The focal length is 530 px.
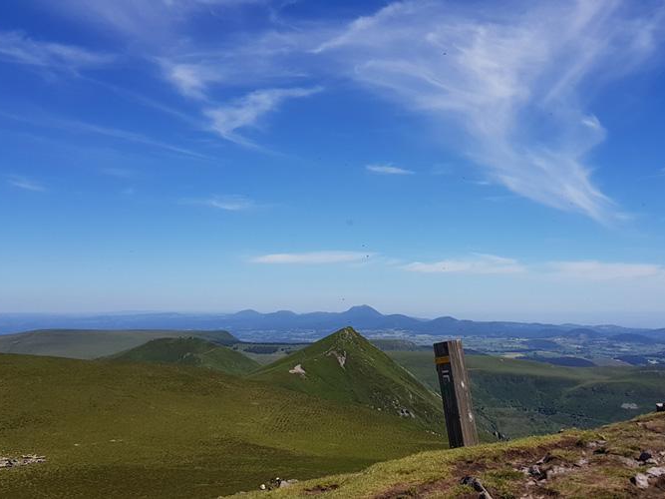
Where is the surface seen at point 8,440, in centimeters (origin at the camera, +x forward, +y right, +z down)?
(8272, -4562, 2742)

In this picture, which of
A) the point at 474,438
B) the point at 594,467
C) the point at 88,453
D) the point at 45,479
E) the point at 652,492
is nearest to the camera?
the point at 652,492

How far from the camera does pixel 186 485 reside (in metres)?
59.6

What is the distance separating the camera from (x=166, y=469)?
6819 centimetres

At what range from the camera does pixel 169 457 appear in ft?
252

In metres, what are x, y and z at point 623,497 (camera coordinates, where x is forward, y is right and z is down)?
(13.65, 8.08, 6.89)

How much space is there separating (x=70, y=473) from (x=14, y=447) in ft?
65.4

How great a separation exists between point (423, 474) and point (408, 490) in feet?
4.98

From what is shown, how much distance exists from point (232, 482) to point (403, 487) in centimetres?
4916

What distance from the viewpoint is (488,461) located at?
1845cm

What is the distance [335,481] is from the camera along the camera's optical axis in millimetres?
19970

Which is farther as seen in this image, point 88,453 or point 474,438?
point 88,453

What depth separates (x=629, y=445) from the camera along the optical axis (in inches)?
719

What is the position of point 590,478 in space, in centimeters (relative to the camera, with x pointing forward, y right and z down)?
(1535, 800, 709)

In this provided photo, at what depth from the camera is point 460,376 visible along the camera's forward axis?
18.7 metres

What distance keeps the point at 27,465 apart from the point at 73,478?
9.59 m

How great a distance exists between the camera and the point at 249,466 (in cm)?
7284

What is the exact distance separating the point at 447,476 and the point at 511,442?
5.26 m

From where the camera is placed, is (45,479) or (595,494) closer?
(595,494)

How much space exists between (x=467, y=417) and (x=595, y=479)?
5.30 m

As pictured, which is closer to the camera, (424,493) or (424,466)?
(424,493)

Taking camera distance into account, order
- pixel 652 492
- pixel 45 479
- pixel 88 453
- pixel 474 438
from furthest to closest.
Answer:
pixel 88 453 > pixel 45 479 > pixel 474 438 > pixel 652 492

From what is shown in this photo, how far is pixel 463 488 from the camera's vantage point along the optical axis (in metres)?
15.5
